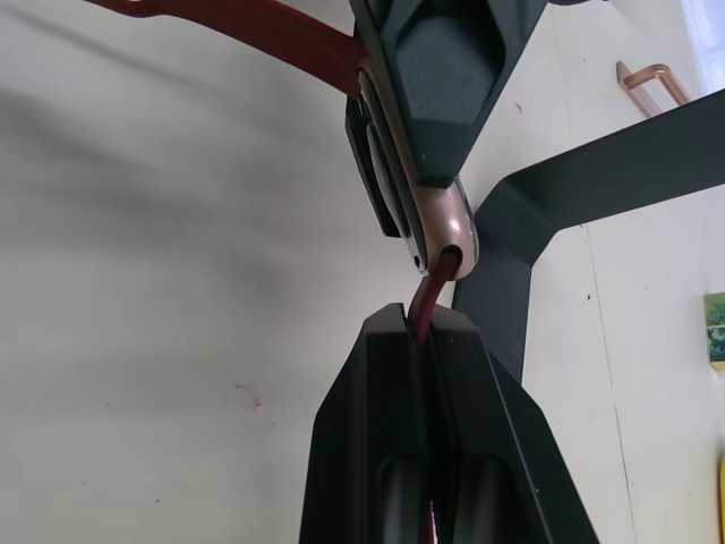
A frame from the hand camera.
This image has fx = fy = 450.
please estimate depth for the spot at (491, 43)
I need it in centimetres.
6.4

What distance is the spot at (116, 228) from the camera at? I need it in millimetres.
127

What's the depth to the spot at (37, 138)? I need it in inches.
4.7

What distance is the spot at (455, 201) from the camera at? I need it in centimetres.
7.1

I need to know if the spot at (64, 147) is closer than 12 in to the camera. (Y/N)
Y

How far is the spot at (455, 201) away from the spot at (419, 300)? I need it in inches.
0.7

